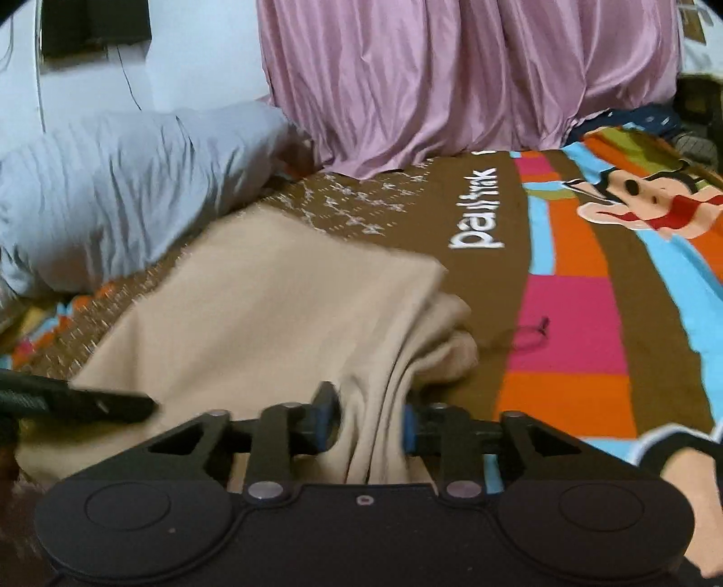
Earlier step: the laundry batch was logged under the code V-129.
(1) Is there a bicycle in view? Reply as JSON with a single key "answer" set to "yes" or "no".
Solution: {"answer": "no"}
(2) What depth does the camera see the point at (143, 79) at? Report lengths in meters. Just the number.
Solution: 1.205
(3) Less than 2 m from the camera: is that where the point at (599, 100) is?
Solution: Yes.
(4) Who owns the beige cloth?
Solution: The photo can't show that.
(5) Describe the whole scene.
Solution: A black gripper is at a piece of beige cloth on a bed with a colorful patterned cover. A pale grey-blue pillow or bundle lies on the left, and a shiny pink curtain hangs behind the bed. The wall at the back left is white, with a dark object mounted on it.
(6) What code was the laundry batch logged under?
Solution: V-129
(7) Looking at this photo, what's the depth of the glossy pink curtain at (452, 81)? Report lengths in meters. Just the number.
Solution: 0.839
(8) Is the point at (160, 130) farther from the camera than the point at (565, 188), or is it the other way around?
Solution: point at (160, 130)
